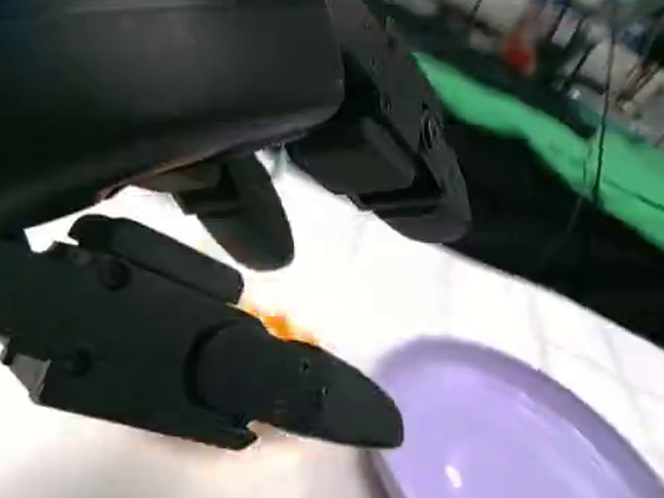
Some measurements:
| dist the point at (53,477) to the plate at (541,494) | 25 centimetres. |
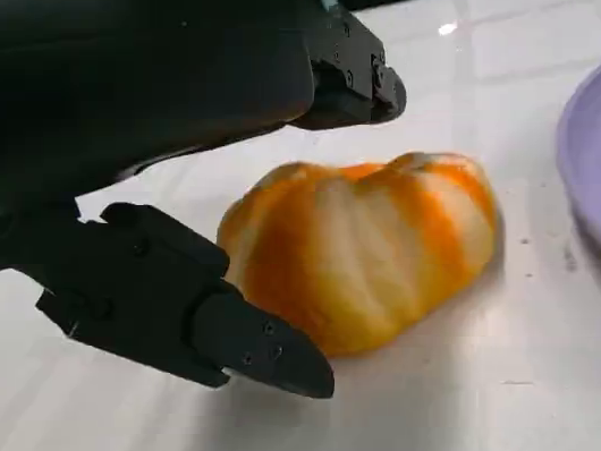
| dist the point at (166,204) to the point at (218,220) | 5 centimetres. |
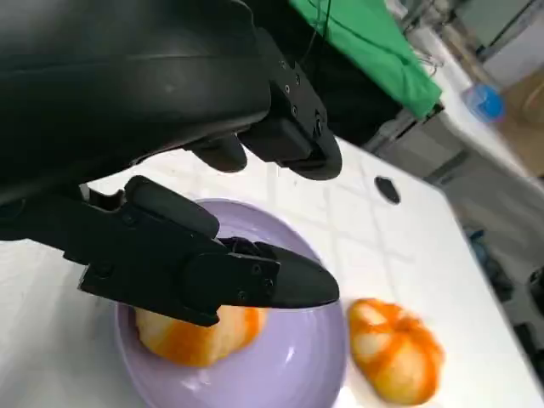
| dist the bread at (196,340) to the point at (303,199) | 25 centimetres. |
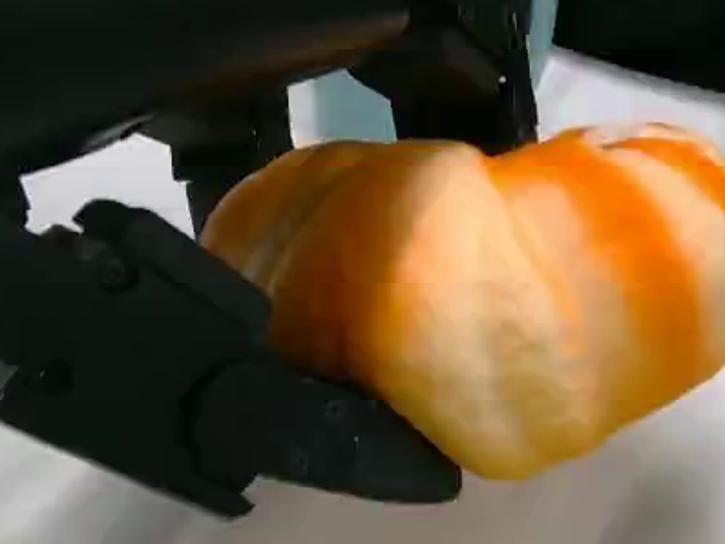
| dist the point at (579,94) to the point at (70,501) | 29 centimetres. |
